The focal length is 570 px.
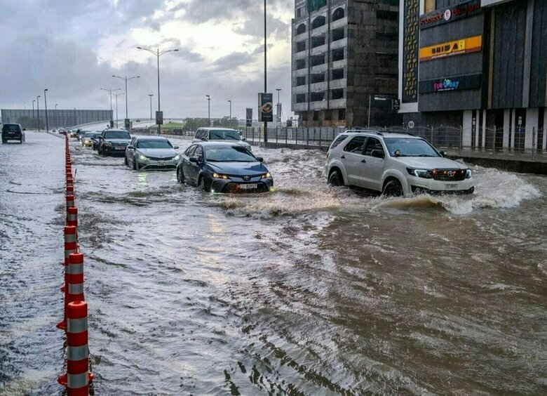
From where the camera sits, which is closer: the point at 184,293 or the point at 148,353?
the point at 148,353

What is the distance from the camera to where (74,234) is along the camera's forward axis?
5.13 meters

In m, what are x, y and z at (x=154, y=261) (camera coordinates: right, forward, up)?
(-1.66, 7.93, -0.89)

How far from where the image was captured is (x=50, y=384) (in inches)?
160

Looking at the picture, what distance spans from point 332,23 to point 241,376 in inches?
3002

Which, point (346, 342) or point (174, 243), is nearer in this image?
point (346, 342)

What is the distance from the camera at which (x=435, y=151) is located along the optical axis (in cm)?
1370

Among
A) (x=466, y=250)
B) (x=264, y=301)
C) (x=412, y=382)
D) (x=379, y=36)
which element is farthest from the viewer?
(x=379, y=36)

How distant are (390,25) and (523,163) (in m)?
57.6

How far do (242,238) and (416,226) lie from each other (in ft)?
10.7

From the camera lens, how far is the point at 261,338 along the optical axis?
4.97 meters

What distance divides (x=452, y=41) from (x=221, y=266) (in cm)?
4043

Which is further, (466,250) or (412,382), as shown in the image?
(466,250)

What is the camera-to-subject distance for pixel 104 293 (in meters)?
6.40

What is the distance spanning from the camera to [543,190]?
15703 mm

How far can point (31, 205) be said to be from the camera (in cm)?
1307

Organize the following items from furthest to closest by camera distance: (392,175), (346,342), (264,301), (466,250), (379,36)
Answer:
1. (379,36)
2. (392,175)
3. (466,250)
4. (264,301)
5. (346,342)

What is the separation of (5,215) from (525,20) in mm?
35669

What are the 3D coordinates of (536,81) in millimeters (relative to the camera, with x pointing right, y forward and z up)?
(16863, 36344, 7432)

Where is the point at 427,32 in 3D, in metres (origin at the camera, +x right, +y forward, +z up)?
(12.40, 45.72, 13.30)

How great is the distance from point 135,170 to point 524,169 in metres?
15.1

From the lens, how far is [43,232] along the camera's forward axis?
983cm

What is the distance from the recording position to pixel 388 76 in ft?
244
